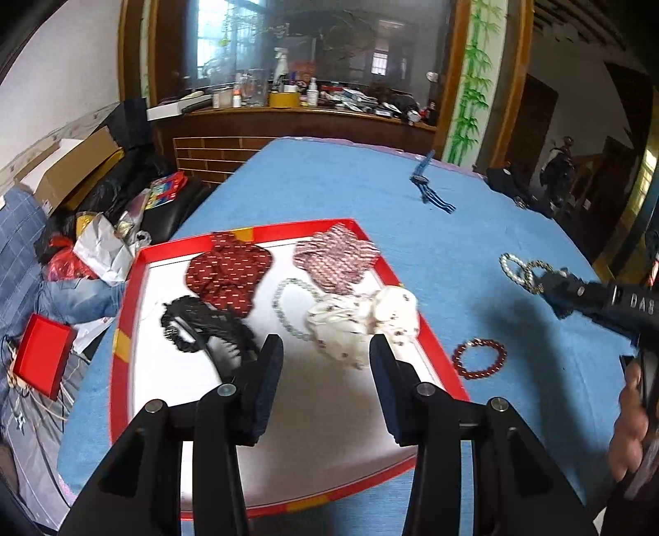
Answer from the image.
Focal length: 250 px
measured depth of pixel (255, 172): 467 mm
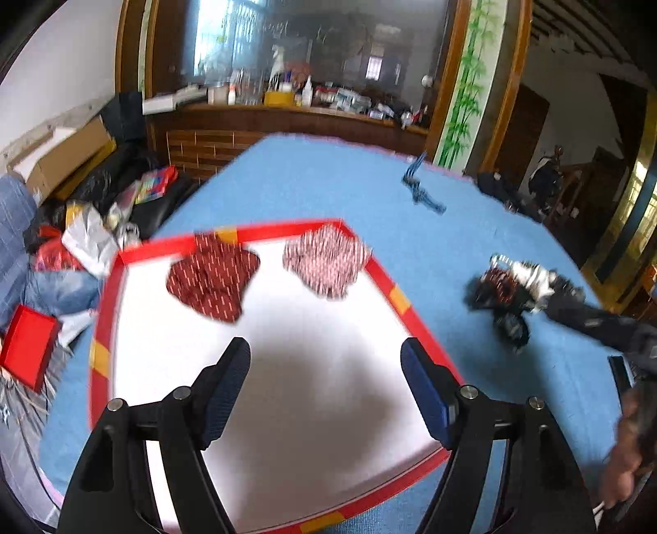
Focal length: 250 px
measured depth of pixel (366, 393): 174 mm
